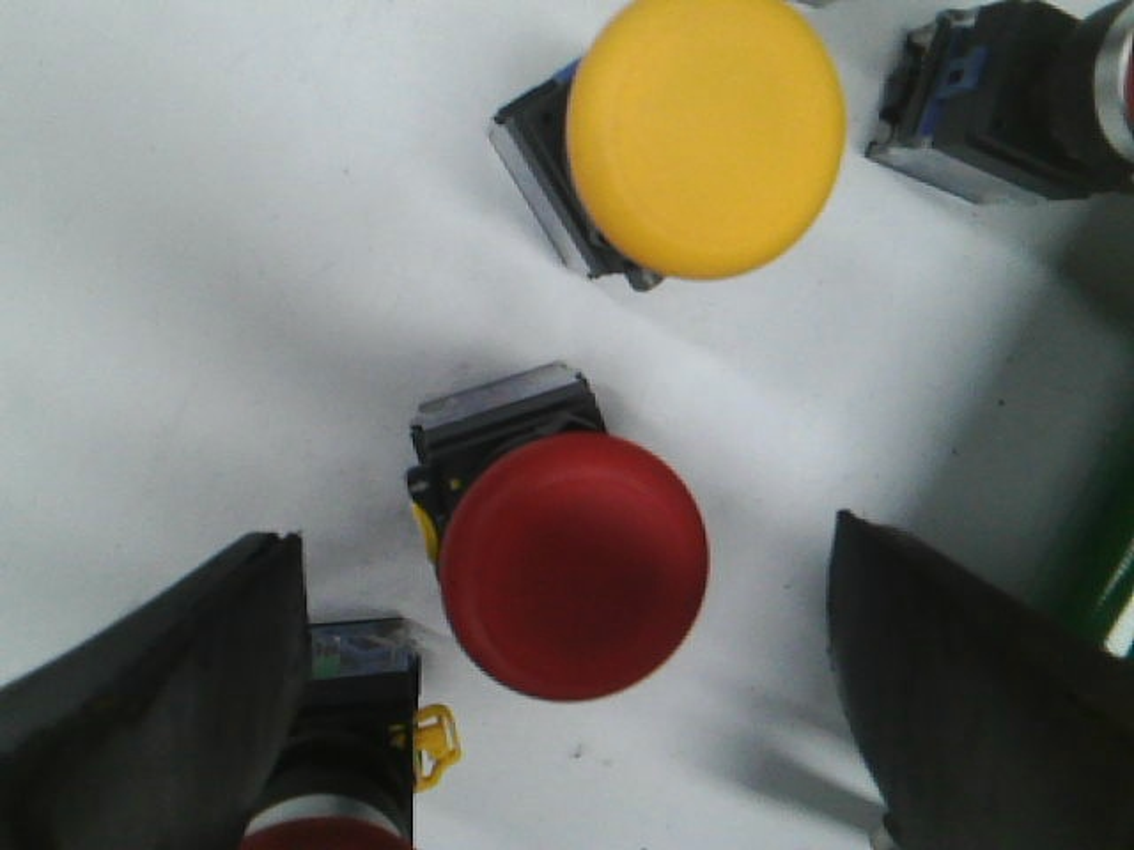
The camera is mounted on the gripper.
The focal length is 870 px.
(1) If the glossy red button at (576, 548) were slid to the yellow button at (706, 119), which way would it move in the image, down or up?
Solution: up
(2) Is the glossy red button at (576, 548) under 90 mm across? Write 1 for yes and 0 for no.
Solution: 1
